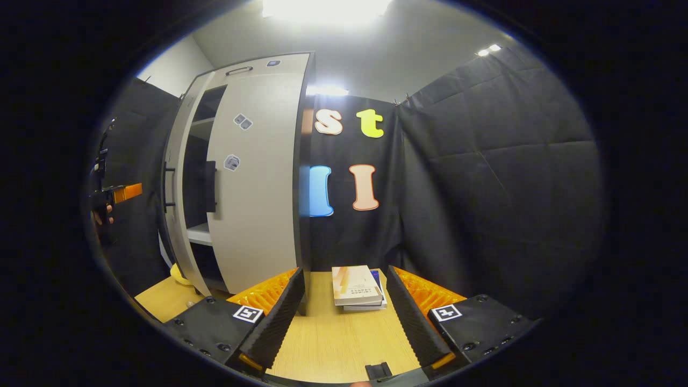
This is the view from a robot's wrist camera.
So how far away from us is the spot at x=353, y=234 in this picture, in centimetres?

I'd say 103.6 cm.

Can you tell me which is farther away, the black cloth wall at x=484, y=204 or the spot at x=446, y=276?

It would be the spot at x=446, y=276.

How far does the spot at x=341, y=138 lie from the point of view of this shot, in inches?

Looks like 40.3 in.

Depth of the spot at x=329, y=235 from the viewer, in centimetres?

It's roughly 100.0 cm from the lens.

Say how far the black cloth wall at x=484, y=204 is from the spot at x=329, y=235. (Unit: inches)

I get 33.4 in.

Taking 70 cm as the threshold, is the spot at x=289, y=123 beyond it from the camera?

No

